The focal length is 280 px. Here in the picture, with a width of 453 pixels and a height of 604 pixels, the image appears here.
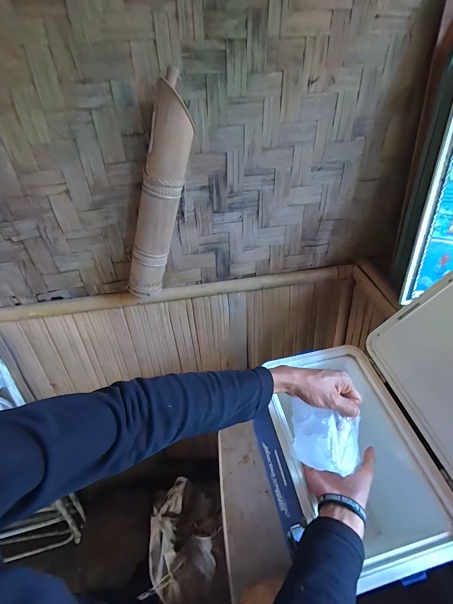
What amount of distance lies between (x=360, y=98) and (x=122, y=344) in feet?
2.68

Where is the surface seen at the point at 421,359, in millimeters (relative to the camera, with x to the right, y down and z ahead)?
(371, 110, 539)

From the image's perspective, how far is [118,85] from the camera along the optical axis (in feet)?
1.61

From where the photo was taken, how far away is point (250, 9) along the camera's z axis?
18.78 inches

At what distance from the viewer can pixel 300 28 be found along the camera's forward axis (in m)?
0.50

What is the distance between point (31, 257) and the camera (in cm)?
66.2

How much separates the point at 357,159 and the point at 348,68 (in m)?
0.17

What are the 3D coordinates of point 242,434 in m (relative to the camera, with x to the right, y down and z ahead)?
(0.047, 0.390, 0.831)

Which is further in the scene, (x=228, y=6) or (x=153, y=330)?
(x=153, y=330)

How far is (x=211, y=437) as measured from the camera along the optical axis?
3.719ft

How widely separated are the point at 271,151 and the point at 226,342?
0.52 meters

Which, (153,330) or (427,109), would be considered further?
(153,330)

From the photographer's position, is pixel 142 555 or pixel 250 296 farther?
pixel 142 555

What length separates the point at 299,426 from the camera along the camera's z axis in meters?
0.45

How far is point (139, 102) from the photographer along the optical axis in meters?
0.50

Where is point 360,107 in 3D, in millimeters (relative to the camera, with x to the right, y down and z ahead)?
(277, -404, 589)

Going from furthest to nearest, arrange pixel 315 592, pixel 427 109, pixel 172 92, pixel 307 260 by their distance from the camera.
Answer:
pixel 307 260
pixel 427 109
pixel 172 92
pixel 315 592

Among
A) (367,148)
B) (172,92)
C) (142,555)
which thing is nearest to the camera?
(172,92)

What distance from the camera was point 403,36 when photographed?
1.757ft

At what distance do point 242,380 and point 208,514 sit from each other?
0.91 metres

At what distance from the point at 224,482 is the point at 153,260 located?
601 mm

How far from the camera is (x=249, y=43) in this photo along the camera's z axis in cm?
50.0

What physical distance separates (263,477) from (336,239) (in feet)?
2.18
